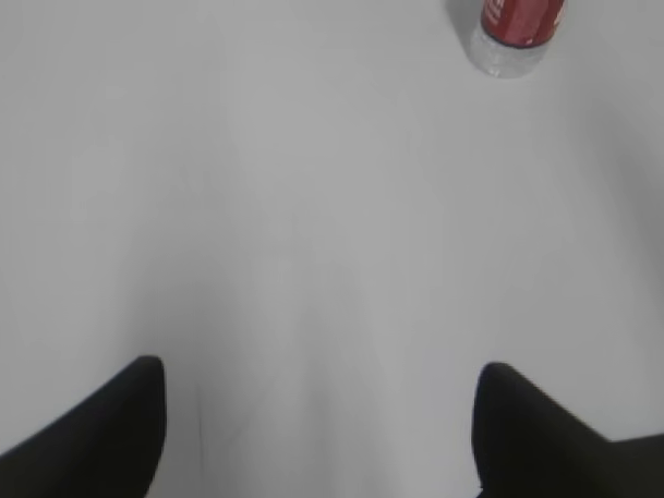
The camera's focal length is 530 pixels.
- In the eye-in-hand camera, how far vertically is the bottle from the gripper's approach line?
(A) up: 3.0 inches
(B) down: 3.0 inches
- (A) up: 3.0 inches
- Along the line the hand is pointing, how far ahead of the fingertips does the bottle lie?
(A) 13.5 inches
(B) 25.7 inches
- (A) 13.5 inches
- Is the target, the bottle, left or right of where the fingers are?
(A) left
(B) right
- (B) right
